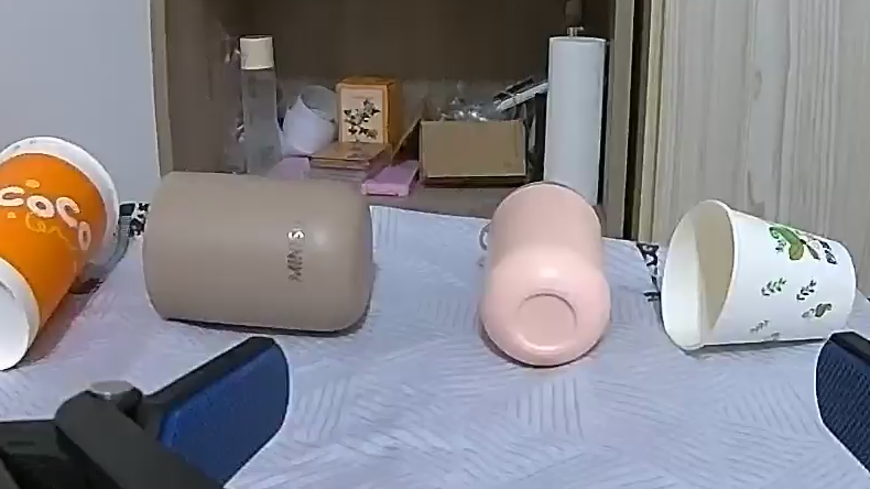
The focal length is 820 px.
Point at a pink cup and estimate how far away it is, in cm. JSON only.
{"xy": [543, 307], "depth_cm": 36.0}
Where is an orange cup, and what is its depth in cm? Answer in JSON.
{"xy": [41, 218], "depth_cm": 35.8}
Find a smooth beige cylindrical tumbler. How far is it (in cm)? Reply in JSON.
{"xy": [256, 252], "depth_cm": 36.0}
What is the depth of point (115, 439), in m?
0.072
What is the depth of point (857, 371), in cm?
11.7
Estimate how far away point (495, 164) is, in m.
0.918
